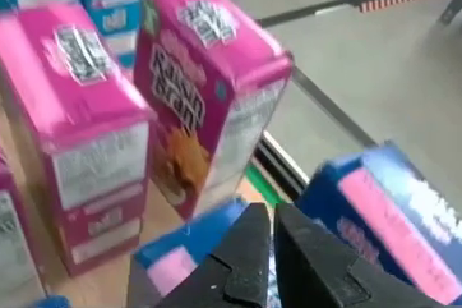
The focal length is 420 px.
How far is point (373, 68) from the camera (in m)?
2.136
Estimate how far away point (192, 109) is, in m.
0.208
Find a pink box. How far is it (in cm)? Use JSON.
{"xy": [81, 114], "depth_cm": 14.6}
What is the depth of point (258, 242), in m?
0.080
